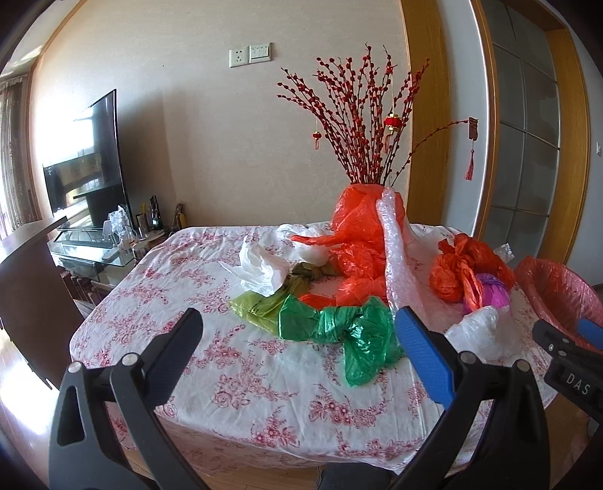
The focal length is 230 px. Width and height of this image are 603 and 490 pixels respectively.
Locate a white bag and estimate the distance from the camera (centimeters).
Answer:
[260,268], 28.6 centimeters

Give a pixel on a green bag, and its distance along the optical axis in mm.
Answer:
[347,332], 210 mm

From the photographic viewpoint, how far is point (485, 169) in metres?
0.685

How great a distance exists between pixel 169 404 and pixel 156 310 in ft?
0.486

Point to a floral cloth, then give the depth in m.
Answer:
(234, 385), 0.181 m

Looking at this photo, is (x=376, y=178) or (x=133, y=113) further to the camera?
(x=133, y=113)

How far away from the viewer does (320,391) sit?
17.6 cm

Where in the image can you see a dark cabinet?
[34,287]

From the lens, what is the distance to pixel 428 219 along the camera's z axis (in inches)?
32.86

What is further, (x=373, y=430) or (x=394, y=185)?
(x=394, y=185)

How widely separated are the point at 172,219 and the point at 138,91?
724mm

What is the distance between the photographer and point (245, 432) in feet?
0.455

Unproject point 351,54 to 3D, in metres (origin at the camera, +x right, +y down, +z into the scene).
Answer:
(0.188, -0.692, 0.606)

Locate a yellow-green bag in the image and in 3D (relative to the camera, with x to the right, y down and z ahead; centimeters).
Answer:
(256, 305), at (-5.0, 6.9, 25.9)

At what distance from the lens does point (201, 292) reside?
30.1 cm

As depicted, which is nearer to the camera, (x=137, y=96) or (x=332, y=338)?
(x=332, y=338)

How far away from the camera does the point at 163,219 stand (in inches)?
41.92

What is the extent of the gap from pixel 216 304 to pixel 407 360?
236 millimetres

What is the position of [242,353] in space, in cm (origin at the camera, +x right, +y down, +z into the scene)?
(-5.8, 11.1, 21.5)

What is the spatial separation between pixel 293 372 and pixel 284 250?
231 millimetres

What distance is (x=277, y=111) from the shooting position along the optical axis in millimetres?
758

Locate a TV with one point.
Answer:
[87,158]

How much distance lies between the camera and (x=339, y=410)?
6.19 inches
